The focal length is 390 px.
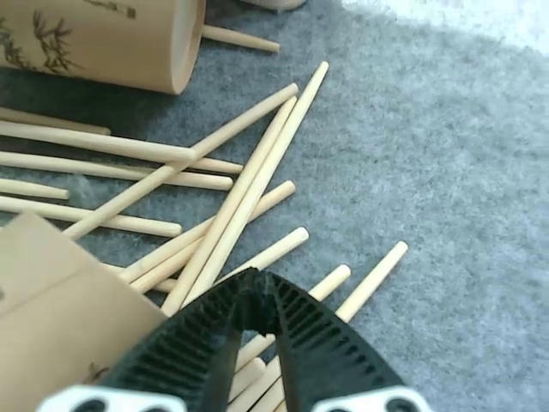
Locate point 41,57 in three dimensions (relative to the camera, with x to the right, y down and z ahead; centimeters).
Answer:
(-8.5, -5.2, 13.6)

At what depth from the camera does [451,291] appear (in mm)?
153

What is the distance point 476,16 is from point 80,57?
0.601 feet

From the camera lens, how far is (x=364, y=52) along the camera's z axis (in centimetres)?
18.5

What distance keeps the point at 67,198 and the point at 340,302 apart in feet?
0.38

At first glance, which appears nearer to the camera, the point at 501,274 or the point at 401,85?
the point at 501,274

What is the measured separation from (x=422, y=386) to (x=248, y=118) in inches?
4.96

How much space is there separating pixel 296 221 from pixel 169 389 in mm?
90

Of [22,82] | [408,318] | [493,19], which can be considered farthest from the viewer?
[493,19]

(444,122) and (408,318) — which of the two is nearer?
(408,318)

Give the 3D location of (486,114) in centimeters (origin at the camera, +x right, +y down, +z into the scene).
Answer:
(9.2, -4.2, 17.8)

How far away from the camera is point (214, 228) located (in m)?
0.14

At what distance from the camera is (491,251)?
159 mm

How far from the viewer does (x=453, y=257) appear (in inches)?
6.20

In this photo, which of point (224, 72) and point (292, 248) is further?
point (224, 72)

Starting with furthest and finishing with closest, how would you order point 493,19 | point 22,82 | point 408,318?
point 493,19
point 22,82
point 408,318

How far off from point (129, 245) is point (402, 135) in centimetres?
12.4

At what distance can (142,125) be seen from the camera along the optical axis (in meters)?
0.17

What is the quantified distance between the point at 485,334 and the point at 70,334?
0.463 feet

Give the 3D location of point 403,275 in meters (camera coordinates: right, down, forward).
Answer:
(0.047, 0.027, 0.154)

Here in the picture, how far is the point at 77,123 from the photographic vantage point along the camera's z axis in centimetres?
16.4

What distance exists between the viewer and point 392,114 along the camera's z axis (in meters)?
0.17

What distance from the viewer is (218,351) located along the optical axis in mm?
89
